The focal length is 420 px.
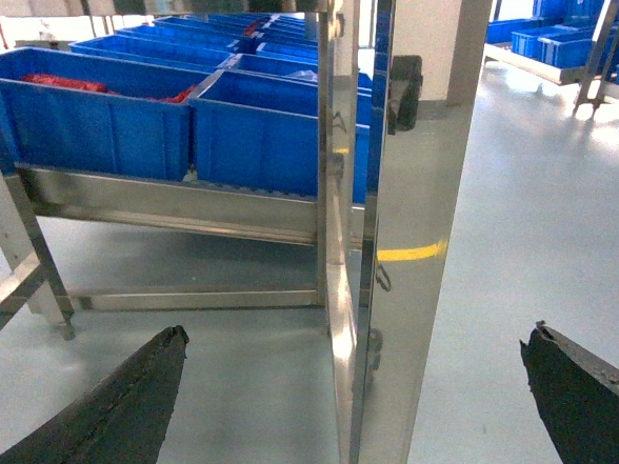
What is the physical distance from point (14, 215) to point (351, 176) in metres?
0.605

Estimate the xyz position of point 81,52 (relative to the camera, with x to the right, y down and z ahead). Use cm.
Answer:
(-66.0, -52.3, 122.5)

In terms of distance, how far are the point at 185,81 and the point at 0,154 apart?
19.56 inches

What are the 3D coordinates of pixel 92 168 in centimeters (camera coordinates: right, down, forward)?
(-45.3, -13.2, 87.7)

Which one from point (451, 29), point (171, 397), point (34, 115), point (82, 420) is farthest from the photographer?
point (34, 115)

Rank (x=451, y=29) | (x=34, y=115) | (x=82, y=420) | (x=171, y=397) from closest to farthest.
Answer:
(x=82, y=420)
(x=171, y=397)
(x=451, y=29)
(x=34, y=115)

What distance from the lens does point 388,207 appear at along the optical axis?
205 mm

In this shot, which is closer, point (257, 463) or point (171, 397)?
point (171, 397)

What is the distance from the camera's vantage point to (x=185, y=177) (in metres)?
0.908

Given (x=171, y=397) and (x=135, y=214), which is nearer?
(x=171, y=397)

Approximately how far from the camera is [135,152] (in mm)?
858

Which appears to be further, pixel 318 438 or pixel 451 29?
pixel 318 438

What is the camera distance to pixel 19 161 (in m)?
0.856

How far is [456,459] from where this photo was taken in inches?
26.05

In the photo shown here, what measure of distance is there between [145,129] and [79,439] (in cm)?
85.3

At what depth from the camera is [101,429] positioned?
72 mm

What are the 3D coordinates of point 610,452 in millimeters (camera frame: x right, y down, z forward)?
(52, 39, 71)

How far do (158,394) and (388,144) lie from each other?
0.143m

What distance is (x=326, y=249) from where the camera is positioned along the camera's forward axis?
2.608ft

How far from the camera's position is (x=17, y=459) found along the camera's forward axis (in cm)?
6.4

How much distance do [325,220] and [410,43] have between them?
2.010 feet

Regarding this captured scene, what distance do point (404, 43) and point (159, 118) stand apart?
748mm

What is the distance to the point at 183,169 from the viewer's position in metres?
0.891
